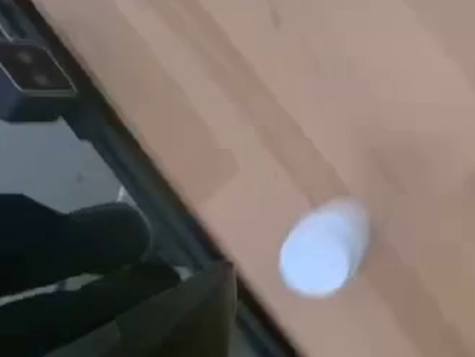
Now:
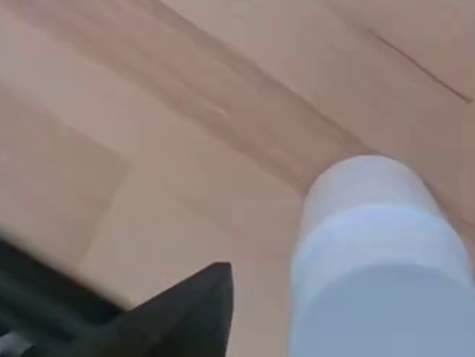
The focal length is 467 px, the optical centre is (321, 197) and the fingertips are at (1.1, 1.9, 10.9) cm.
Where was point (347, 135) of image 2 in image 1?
[344, 187]
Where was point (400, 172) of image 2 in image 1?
[358, 208]
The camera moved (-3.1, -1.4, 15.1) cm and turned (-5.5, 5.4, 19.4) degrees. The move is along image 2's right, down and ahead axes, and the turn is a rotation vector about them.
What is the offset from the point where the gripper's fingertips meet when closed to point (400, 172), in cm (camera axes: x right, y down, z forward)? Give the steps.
In image 1: (358, 208)
Lens distortion: small
Without the rotation = (358, 208) rotated by (5.5, -5.4, -19.4) degrees = (309, 158)
Shift in x = 309 − 400 = -91 px
Pixels from centre = 309 − 321 = -12 px
Depth = (focal length × move right − pixels from centre × move ahead) ÷ shift = (467 × (-3.1) − (-12) × 15.1) ÷ (-91) = (-1447.7 − (-181.2)) ÷ (-91) = -1266.5 ÷ (-91) = 13.9 cm
Right of the camera = (x − centre x) × depth ÷ focal length = (400 − 321) × 13.9 ÷ 467 = 2.4 cm
Down from the camera = (y − centre y) × depth ÷ focal length = (172 − 197) × 13.9 ÷ 467 = -0.7 cm
Offset = (right, down, depth) − fingertips = (2.4, -0.7, 13.9) − (1.1, 1.9, 10.9) = (1.3, -2.6, 3.0) cm
If I closed now, would that point be between the fingertips? no
